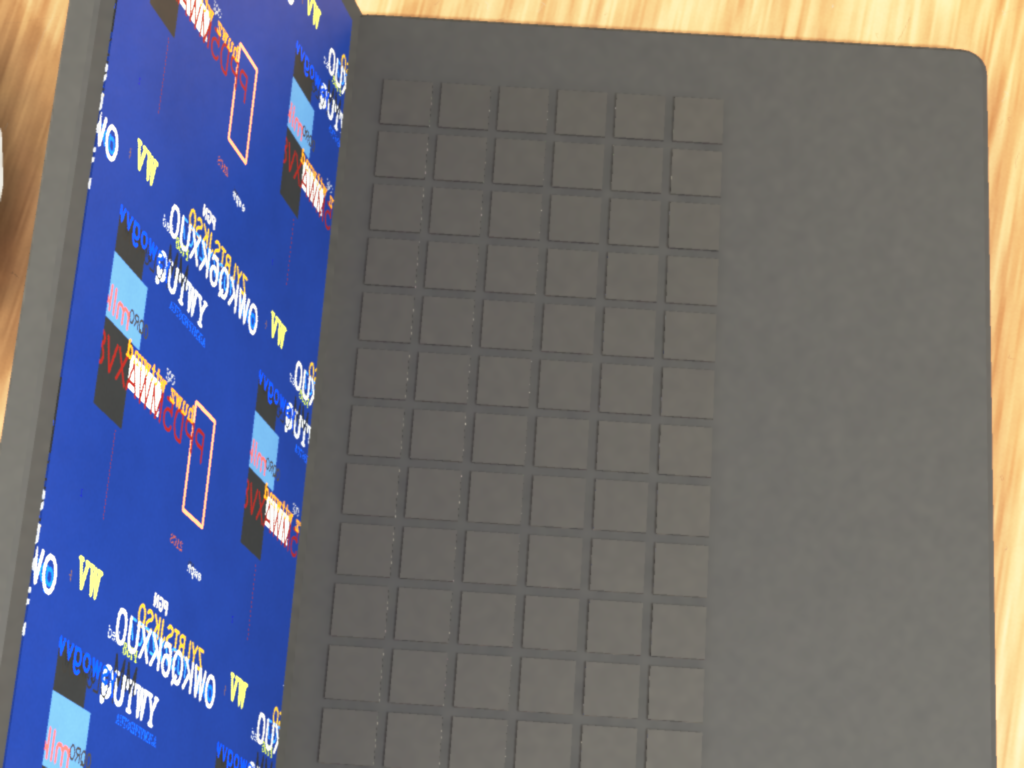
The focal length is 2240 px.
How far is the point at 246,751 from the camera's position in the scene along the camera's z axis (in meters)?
0.62

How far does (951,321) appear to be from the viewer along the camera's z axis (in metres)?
0.70

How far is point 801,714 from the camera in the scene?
0.66 meters

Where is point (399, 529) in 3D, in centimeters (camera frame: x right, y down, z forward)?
(-3.4, 4.4, 67.8)

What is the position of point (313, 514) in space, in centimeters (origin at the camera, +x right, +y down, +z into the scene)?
(-6.0, 4.0, 68.0)

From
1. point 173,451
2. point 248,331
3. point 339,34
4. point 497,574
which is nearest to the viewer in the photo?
point 173,451

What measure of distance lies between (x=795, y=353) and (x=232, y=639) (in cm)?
20.3

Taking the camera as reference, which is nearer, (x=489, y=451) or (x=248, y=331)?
(x=248, y=331)

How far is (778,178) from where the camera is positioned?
0.72 meters

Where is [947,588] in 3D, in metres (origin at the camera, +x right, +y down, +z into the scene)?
(0.131, 0.061, 0.673)

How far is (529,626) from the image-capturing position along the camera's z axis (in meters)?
0.67

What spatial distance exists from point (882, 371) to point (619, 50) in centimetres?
13.9

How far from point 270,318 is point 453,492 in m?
0.08

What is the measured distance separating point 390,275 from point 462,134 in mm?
55

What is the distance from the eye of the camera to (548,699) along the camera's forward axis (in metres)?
0.66

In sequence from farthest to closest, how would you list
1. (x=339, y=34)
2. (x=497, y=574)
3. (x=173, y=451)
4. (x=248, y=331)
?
(x=339, y=34) > (x=497, y=574) > (x=248, y=331) > (x=173, y=451)

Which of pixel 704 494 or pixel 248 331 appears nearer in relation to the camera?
pixel 248 331

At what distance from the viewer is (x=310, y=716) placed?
2.157 ft

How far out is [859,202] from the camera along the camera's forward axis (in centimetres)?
71.9

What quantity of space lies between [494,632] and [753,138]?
7.28 inches

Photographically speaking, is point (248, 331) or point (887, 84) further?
point (887, 84)

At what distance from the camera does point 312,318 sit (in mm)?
685

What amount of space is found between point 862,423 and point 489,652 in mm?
136
